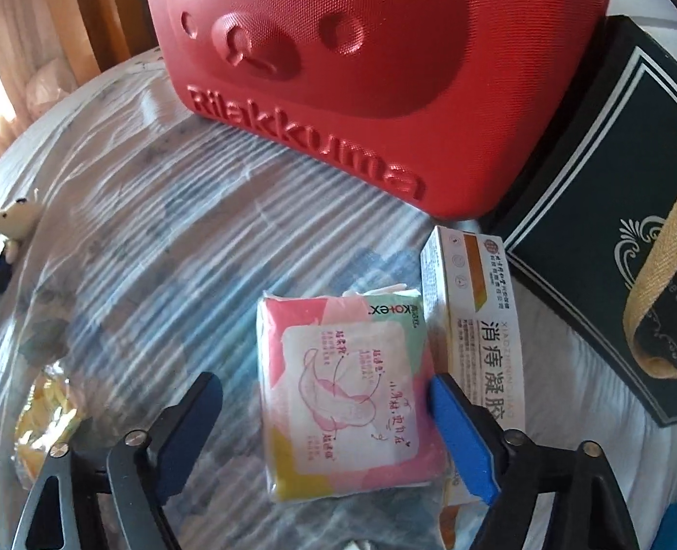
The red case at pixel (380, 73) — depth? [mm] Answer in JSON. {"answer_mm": 107}
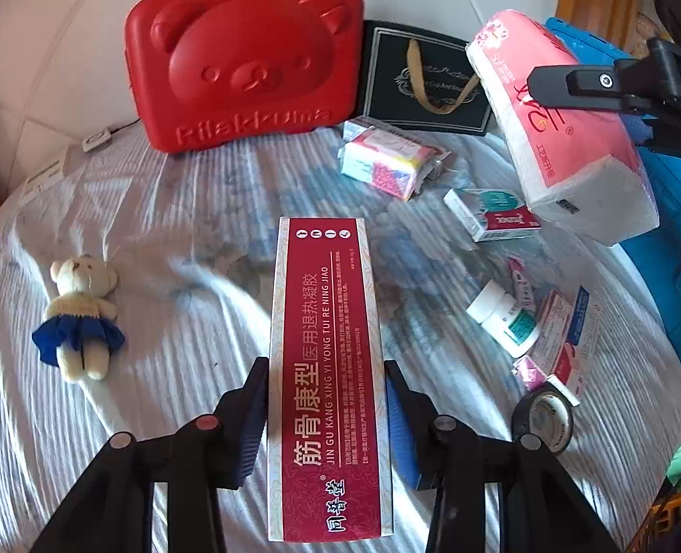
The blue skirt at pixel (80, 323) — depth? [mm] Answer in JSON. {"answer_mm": 146}
